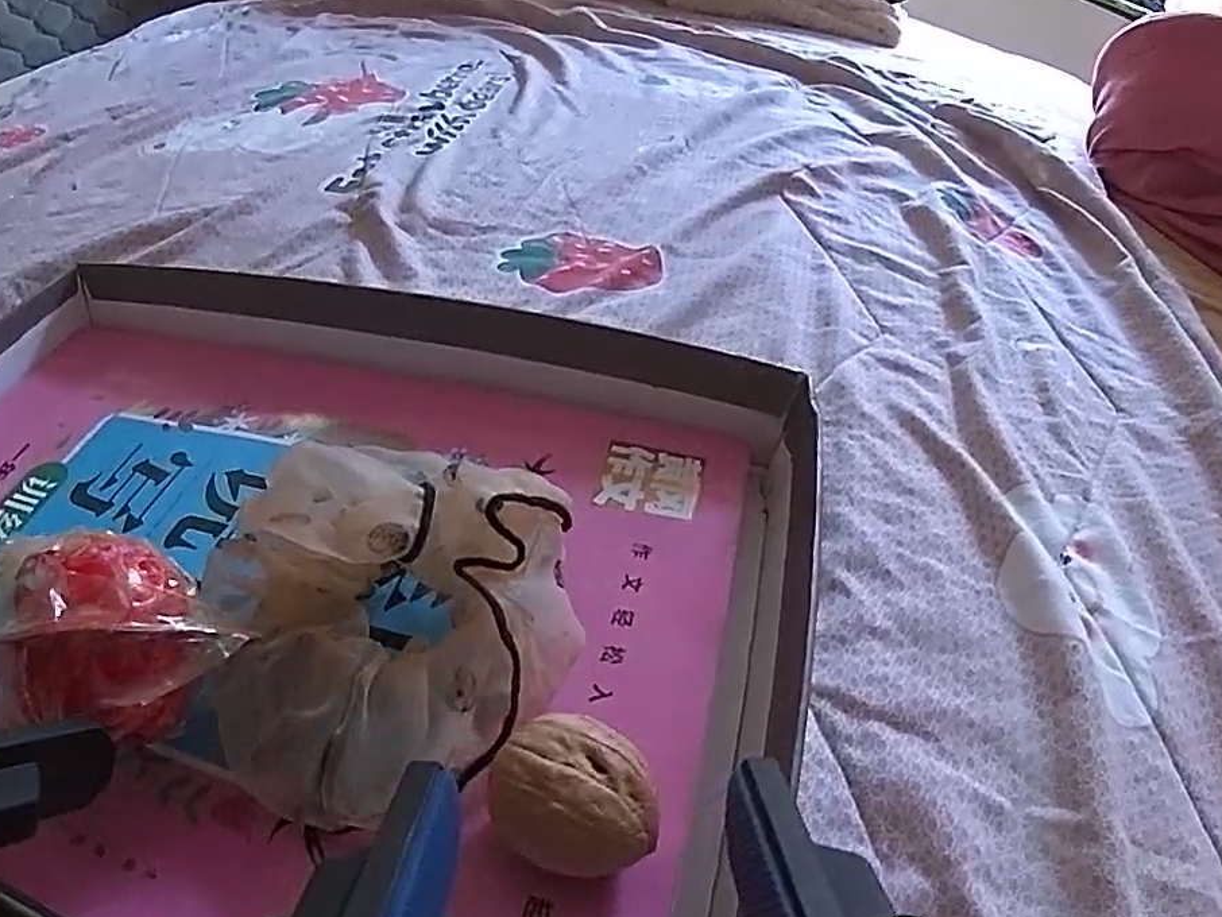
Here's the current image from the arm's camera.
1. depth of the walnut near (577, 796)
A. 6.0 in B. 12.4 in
A
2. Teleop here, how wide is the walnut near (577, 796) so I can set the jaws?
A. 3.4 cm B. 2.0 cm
A
